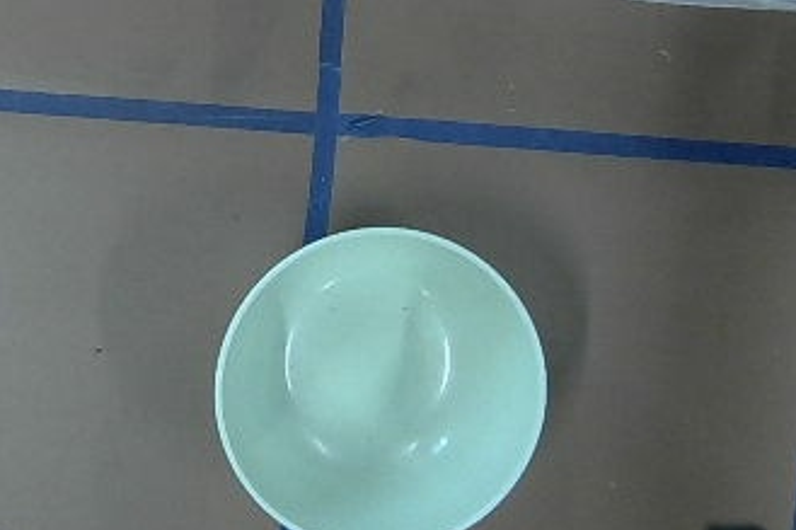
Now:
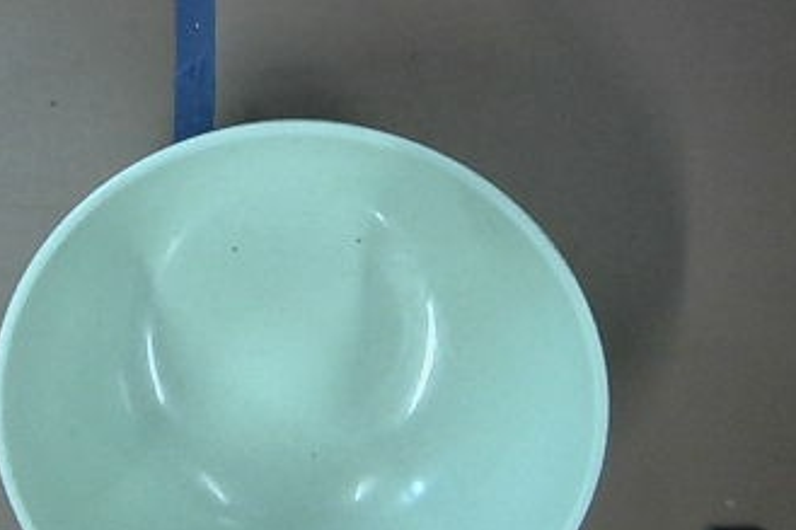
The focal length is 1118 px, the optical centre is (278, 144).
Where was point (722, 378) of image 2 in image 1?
[606, 404]
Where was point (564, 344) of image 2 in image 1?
[522, 361]
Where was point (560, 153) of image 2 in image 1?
[519, 264]
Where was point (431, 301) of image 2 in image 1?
[447, 342]
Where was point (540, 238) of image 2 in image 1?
[513, 299]
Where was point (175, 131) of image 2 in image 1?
[304, 238]
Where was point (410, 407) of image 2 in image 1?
[430, 405]
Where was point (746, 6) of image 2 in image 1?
[621, 189]
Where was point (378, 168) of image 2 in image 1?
[425, 261]
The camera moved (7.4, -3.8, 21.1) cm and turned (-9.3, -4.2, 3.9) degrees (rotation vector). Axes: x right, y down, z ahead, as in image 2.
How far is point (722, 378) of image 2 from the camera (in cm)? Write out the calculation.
In image 1: (606, 404)
Lens distortion: small
Corrected for the turn = (606, 404) rotated by (9.3, 4.2, -3.9) degrees = (700, 197)
Disparity in y = 197 - 378 = -181 px
Pixels from centre = 197 - 144 = 53 px
Depth = (focal length * move down - pixels from centre * move ahead) / disparity = (1118 * (-3.8) - 53 * 21.1) / (-181) = (-4248.4 - 1118.3) / (-181) = -5366.7 / (-181) = 29.7 cm
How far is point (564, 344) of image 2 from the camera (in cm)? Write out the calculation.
In image 1: (522, 361)
Lens distortion: small
Corrected for the turn = (522, 361) rotated by (9.3, 4.2, -3.9) degrees = (613, 159)
Disparity in y = 159 - 344 = -185 px
Pixels from centre = 159 - 144 = 15 px
Depth = (focal length * move down - pixels from centre * move ahead) / disparity = (1118 * (-3.8) - 15 * 21.1) / (-185) = (-4248.4 - 316.5) / (-185) = -4564.9 / (-185) = 24.7 cm
